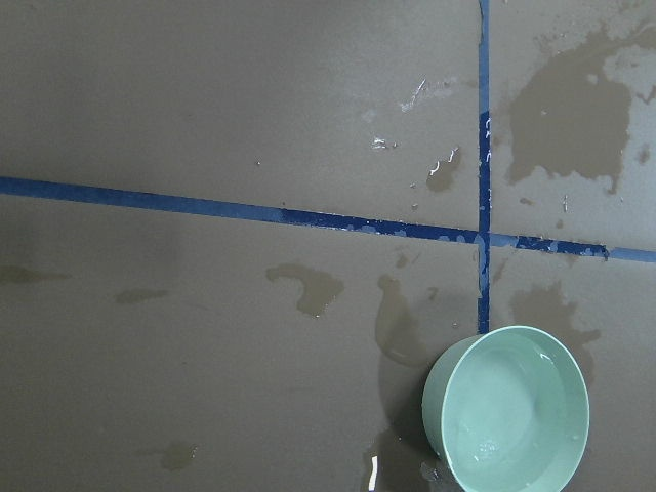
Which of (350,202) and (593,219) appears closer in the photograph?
(350,202)

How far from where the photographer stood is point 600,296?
1.315 ft

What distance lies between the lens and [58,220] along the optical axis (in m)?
0.273

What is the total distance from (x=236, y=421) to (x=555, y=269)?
0.898ft

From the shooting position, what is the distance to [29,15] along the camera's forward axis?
10.93 inches

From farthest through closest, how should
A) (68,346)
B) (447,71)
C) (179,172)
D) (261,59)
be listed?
1. (447,71)
2. (261,59)
3. (179,172)
4. (68,346)

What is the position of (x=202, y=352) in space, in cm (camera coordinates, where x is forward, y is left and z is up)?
(29.3, 7.7, -6.4)

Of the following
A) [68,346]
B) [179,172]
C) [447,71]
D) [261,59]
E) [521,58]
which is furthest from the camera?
[521,58]

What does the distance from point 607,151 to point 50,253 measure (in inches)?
17.27

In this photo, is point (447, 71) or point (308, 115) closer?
point (308, 115)

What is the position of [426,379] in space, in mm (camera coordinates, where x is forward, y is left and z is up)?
(342, -71, -94)

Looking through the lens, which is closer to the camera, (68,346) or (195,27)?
(68,346)

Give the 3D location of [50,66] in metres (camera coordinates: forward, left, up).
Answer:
(0.279, 0.163, 0.107)

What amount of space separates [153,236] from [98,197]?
0.124ft

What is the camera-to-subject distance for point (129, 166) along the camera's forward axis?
0.947ft

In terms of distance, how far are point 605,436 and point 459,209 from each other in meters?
0.224

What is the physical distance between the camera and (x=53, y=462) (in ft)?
0.861

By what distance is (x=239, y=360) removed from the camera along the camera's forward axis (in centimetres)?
30.0

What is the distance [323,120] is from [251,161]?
6.0 cm

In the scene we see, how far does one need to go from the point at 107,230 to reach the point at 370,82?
206 millimetres

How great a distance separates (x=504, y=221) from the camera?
376 mm

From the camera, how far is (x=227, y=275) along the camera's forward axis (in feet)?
0.991

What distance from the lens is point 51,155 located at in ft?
0.903
